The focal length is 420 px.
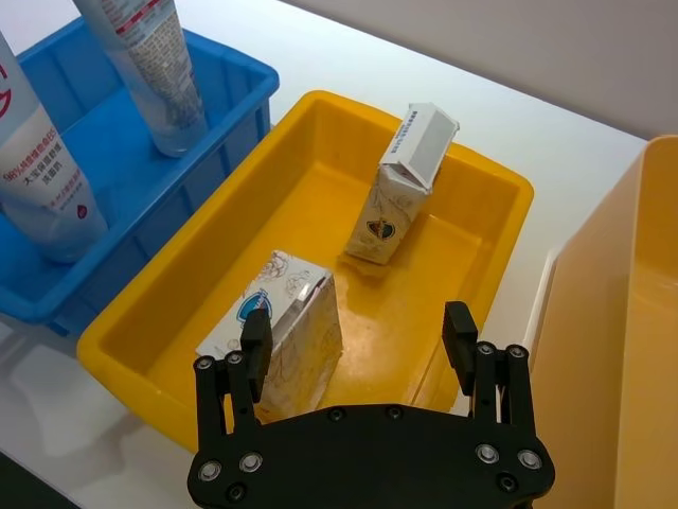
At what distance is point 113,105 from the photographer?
382mm

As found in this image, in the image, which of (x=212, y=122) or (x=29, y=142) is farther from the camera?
(x=212, y=122)

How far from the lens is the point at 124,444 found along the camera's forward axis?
248 mm

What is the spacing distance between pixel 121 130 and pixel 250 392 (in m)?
0.322

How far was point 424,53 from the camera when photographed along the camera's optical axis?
18.51 inches

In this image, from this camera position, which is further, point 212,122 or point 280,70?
point 280,70

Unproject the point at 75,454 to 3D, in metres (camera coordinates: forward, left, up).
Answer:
(0.243, 0.157, -0.118)

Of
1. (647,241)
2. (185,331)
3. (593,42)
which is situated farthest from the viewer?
(593,42)

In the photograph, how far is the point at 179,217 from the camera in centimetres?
28.9

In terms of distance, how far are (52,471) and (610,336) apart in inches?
12.17

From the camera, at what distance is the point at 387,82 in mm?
434

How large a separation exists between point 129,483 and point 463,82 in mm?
450

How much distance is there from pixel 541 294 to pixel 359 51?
1.039 feet

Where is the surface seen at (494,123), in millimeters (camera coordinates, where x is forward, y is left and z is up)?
(414, -153, 130)

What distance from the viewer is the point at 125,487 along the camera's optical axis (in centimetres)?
23.8

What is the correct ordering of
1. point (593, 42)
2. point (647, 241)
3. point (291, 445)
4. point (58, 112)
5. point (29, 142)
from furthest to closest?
1. point (593, 42)
2. point (58, 112)
3. point (647, 241)
4. point (29, 142)
5. point (291, 445)

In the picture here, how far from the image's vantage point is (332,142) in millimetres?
339

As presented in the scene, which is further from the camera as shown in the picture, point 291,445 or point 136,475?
point 136,475

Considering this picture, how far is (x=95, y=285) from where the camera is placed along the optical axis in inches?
9.44

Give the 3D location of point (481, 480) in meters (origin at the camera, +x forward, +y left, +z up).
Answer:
(0.098, -0.033, -0.054)

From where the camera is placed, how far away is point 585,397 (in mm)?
198

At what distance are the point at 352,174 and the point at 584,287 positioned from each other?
0.193 metres

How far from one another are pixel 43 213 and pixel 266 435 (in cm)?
22.1
